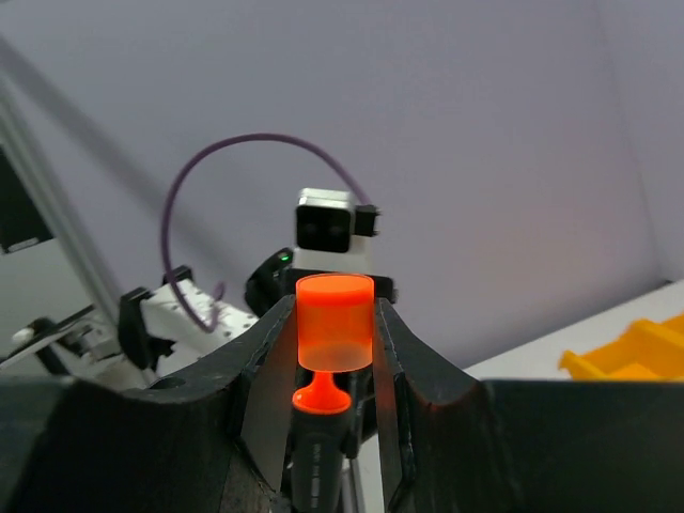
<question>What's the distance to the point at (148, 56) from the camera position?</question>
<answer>Close to 684 millimeters.</answer>
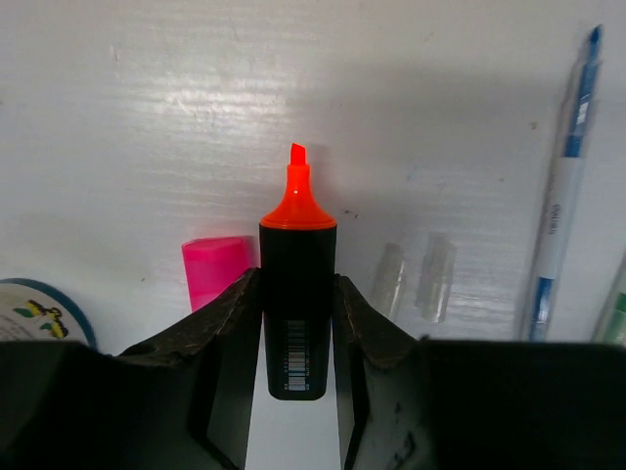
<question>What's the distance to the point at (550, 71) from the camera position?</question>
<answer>Close to 140 millimeters.</answer>
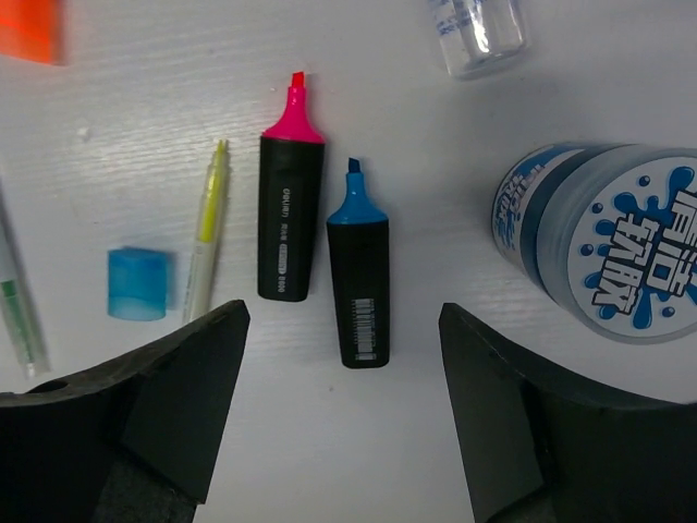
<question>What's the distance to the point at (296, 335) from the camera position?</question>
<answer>Close to 214 millimeters.</answer>
